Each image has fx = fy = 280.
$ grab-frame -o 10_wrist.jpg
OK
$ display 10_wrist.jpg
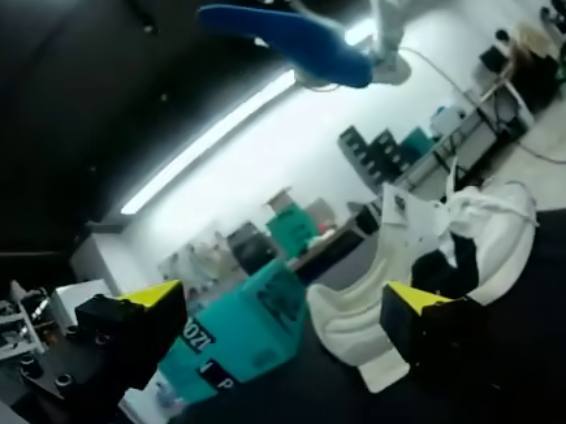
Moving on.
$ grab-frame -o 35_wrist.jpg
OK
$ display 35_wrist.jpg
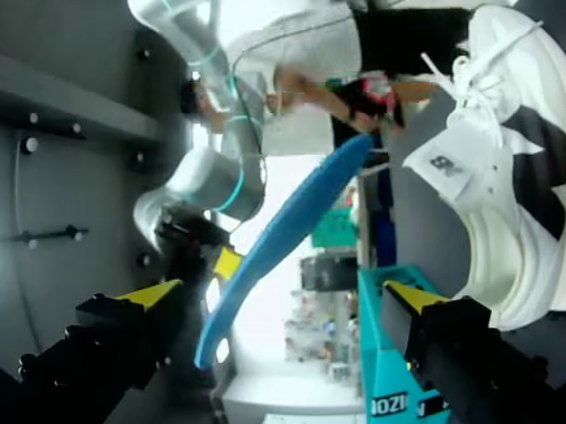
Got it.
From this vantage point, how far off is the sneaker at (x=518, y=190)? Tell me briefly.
Depth: 14.1 centimetres.
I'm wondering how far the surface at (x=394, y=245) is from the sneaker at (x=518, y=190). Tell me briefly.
271.7 centimetres
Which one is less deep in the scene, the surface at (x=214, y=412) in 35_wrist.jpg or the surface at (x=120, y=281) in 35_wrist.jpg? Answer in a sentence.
The nearer one is the surface at (x=120, y=281) in 35_wrist.jpg.
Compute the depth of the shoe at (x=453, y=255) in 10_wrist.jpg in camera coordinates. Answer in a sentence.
I'd estimate 22.4 centimetres.
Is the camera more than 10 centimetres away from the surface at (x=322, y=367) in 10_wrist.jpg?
yes
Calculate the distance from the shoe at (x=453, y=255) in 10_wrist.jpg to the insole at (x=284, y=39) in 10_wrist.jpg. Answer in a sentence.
I'd say 31.6 centimetres.
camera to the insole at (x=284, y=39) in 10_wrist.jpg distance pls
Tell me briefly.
Close to 29.8 centimetres.
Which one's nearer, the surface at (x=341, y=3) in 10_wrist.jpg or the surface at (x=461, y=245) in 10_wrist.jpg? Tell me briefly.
Closer: the surface at (x=461, y=245) in 10_wrist.jpg
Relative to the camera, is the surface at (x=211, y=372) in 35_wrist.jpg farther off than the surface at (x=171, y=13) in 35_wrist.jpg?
yes
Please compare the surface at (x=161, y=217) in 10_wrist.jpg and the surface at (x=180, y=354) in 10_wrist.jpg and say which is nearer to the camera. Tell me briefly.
Should be the surface at (x=180, y=354) in 10_wrist.jpg.
